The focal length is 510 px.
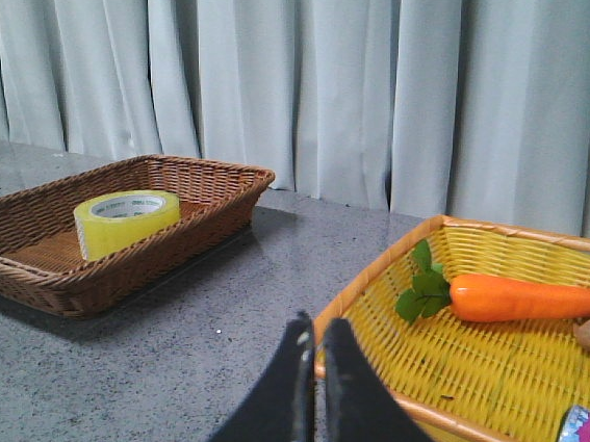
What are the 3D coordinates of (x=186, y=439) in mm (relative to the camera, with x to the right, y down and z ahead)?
(-71, 144, 343)

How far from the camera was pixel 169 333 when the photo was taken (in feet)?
1.489

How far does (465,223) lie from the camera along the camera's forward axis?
1.672ft

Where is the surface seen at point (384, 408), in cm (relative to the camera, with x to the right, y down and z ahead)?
(1.4, 2.8, 7.7)

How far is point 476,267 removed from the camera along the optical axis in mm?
499

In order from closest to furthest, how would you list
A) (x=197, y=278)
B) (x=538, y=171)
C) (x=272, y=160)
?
(x=197, y=278) → (x=538, y=171) → (x=272, y=160)

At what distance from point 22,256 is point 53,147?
0.561 meters

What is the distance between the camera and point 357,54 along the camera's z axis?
0.659 metres

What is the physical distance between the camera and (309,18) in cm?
71.5

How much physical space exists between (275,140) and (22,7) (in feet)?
1.867

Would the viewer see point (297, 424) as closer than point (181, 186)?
Yes

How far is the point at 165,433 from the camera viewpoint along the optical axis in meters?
0.348

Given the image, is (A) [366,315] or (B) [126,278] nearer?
(A) [366,315]

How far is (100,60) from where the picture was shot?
0.925 metres

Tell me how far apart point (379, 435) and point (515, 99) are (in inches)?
23.81

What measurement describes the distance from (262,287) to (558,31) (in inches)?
16.61

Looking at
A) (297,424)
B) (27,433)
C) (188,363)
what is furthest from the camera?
(188,363)

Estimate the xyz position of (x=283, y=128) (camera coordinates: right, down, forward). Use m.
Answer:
(-0.017, -0.142, 0.780)

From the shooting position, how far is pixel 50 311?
473mm

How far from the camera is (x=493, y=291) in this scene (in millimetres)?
424

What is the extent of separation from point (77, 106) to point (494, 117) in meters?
0.755

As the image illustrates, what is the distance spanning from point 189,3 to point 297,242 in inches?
17.13

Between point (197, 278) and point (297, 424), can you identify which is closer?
point (297, 424)
